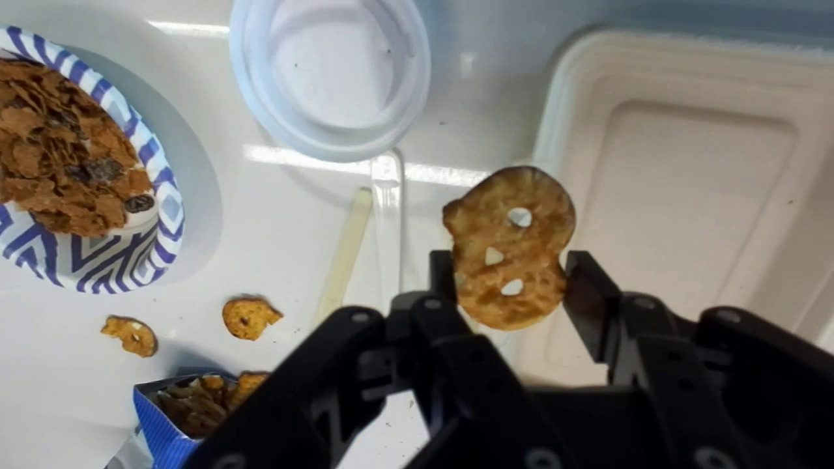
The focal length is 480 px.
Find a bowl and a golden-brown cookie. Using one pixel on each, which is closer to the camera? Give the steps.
Bowl: at (117, 262), depth ≈ 28.5 cm
Golden-brown cookie: at (250, 314), depth ≈ 31.7 cm
Comparison: 28.5 < 31.7
Answer: bowl
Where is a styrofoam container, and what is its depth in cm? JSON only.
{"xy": [685, 145], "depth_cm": 21.5}
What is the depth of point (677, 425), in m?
0.077
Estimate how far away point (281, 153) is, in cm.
25.7
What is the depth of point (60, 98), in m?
0.249
